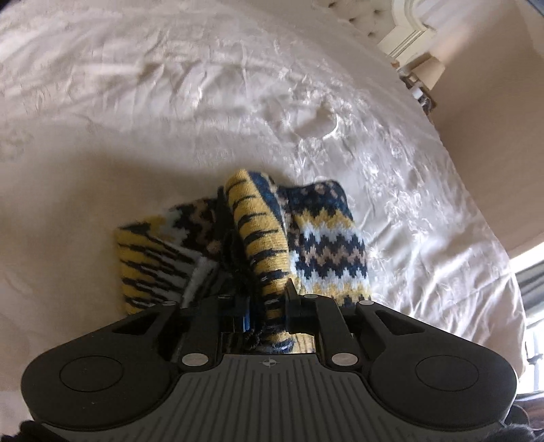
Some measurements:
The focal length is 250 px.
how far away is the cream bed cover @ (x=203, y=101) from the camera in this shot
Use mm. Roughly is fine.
Close to 279 millimetres.
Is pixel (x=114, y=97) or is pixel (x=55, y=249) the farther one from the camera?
Pixel (x=114, y=97) is further.
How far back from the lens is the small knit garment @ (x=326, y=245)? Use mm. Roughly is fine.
Its depth is about 217 millimetres.
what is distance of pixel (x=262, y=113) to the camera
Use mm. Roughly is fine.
Its depth is about 334 millimetres.
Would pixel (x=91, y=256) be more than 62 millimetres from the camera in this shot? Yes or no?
Yes
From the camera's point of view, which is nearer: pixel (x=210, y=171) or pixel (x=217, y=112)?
Pixel (x=210, y=171) sits closer.
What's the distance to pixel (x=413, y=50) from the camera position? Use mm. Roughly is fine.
It's about 1143 millimetres away.
